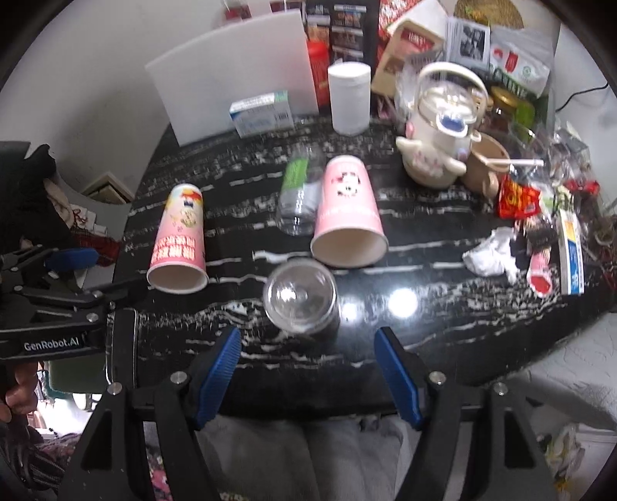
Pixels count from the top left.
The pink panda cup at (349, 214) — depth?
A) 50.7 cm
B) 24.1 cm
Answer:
B
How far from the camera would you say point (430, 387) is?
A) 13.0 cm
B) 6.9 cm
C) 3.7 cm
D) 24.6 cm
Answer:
B
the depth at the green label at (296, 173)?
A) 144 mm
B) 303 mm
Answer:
B
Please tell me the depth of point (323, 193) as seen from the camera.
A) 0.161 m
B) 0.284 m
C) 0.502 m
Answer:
B
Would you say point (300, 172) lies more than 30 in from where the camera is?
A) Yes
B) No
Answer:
B
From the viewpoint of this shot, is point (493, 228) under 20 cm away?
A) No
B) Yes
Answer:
A
